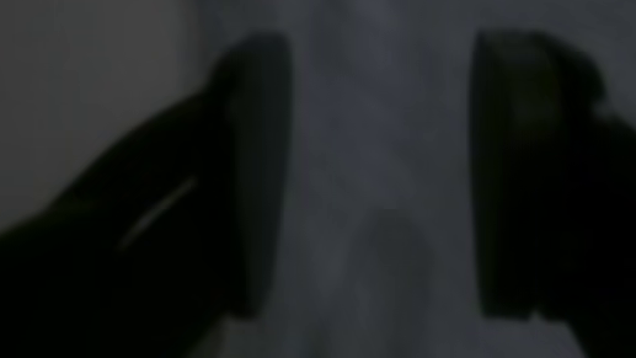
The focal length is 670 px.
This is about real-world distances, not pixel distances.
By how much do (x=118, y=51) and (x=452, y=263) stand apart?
97 mm

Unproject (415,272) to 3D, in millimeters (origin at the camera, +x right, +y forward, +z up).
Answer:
(24, 163, -22)

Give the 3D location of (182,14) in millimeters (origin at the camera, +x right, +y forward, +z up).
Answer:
(-33, 167, 41)

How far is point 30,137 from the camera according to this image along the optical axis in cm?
17.4

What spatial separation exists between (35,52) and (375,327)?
10.8 cm

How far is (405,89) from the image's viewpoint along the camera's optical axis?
162mm

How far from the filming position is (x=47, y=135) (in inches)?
6.81

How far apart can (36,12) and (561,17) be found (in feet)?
0.429

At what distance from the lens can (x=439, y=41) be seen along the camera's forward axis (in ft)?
0.528

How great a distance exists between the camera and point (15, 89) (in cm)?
17.4

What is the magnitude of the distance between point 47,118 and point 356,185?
7.8 cm

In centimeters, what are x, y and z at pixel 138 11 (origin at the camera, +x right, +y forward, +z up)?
(-4.4, 16.9, 4.2)

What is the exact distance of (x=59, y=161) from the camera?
0.566 feet

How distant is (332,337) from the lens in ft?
0.545

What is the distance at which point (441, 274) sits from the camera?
162 millimetres

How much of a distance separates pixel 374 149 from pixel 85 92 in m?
0.072

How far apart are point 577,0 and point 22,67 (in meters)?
0.138

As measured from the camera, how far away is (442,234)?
16.1 cm
